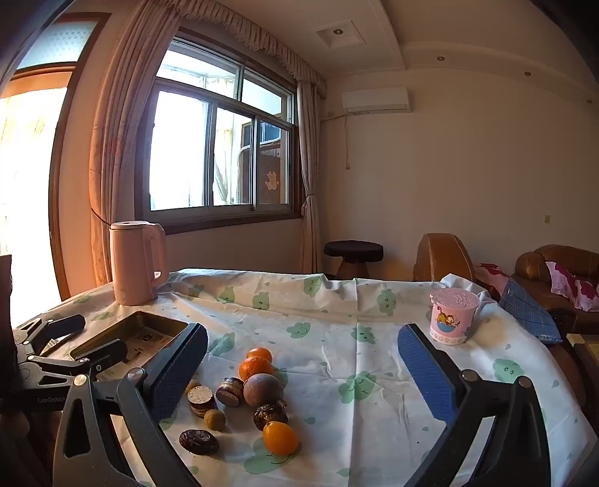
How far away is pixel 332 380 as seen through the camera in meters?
0.291

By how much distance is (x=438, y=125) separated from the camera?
185.7cm

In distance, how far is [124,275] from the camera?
18.63 inches

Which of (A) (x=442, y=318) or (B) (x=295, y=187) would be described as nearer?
(A) (x=442, y=318)

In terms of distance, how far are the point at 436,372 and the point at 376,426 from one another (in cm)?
20.1

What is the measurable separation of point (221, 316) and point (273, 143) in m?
2.222

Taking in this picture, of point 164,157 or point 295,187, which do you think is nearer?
point 164,157

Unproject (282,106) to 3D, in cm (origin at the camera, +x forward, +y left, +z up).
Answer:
(233.5, 24.0, 182.2)

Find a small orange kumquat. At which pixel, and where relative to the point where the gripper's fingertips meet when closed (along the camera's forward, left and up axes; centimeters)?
(280, 437), offset (4.3, 2.2, -13.8)

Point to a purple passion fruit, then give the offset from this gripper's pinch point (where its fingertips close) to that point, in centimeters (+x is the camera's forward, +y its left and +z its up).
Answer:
(262, 390), offset (9.8, 4.5, -11.3)

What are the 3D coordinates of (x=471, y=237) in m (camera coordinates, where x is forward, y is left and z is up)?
(1.943, -1.792, 0.220)

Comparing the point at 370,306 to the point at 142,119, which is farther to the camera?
the point at 142,119

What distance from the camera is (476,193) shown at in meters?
1.827

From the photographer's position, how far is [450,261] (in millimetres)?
1132

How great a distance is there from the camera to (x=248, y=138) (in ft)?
6.287

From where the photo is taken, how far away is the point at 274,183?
2.330m

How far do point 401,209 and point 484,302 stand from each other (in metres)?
2.161

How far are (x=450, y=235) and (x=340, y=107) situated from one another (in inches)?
82.33

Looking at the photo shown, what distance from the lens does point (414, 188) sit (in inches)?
85.71
